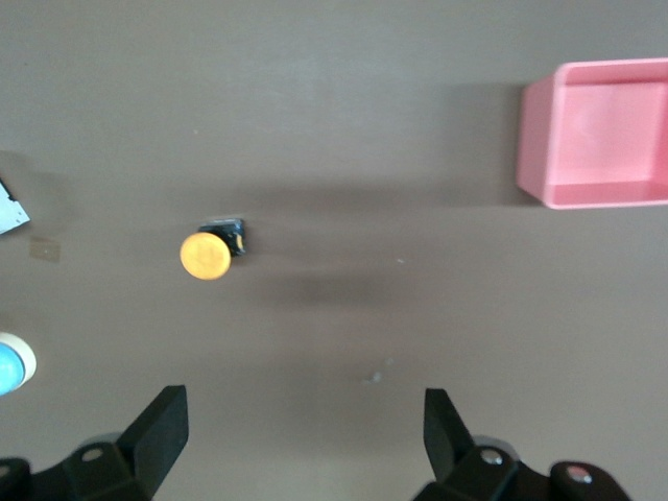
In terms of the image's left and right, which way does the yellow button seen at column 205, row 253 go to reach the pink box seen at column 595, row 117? right
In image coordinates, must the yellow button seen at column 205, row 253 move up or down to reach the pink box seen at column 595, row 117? up
